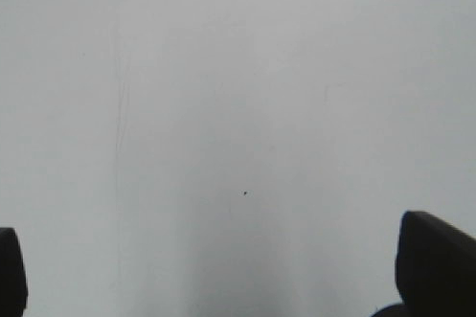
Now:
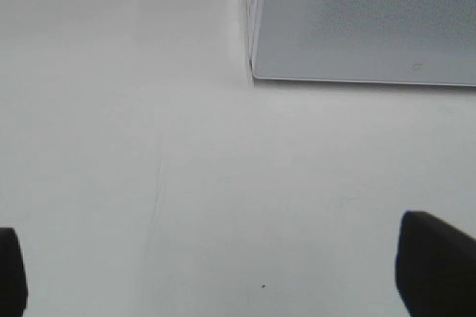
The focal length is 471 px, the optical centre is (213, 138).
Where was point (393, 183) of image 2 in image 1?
[383, 61]
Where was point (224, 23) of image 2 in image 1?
out of view
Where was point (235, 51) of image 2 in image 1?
out of view
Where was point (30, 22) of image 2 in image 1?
out of view
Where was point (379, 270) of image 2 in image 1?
[368, 160]
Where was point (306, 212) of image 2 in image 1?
[289, 103]
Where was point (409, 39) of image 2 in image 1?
out of view
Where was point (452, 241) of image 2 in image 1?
on the gripper
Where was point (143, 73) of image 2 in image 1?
out of view
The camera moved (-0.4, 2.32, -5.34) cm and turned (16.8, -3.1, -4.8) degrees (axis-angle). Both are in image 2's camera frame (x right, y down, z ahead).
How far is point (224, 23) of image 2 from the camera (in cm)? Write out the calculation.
Match in image 1: out of view, so can't triangulate
Depth by eye: about 60.4 cm
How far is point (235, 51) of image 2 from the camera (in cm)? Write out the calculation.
Match in image 1: out of view, so can't triangulate
Depth by eye: about 56.8 cm
